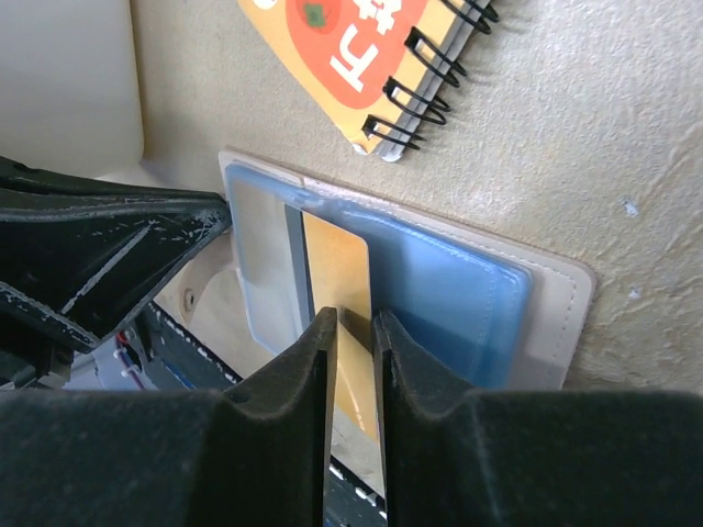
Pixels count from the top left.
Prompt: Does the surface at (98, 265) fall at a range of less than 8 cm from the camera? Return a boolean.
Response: false

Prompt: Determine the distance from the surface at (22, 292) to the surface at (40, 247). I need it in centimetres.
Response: ~1.8 cm

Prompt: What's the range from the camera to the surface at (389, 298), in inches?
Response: ~5.8 in

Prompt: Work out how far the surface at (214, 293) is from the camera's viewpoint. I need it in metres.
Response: ~0.269 m

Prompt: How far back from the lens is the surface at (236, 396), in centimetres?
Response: ~7.3 cm

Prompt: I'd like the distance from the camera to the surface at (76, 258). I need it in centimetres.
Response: ~17.2 cm

